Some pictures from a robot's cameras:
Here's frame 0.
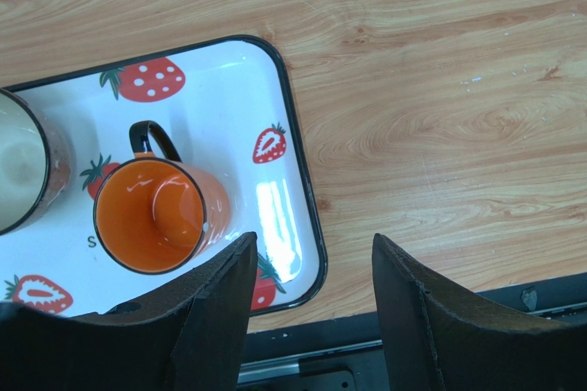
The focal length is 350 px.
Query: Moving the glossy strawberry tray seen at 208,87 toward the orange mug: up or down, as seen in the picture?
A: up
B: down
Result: B
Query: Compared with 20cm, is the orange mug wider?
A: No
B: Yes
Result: A
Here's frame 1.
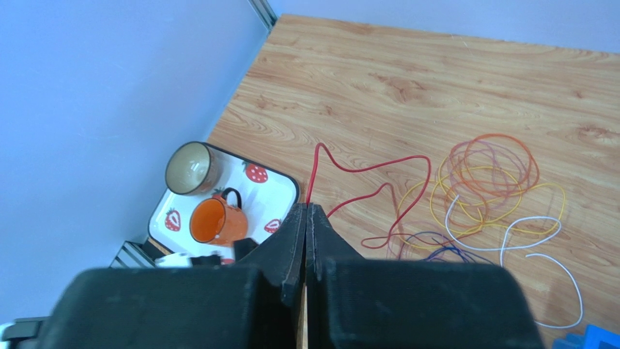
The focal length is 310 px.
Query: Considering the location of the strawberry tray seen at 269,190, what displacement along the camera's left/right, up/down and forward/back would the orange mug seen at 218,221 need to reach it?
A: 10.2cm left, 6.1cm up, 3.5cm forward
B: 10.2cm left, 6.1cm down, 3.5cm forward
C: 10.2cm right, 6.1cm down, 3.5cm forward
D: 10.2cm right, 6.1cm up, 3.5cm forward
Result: D
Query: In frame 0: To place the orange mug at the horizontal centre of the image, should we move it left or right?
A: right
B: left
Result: A
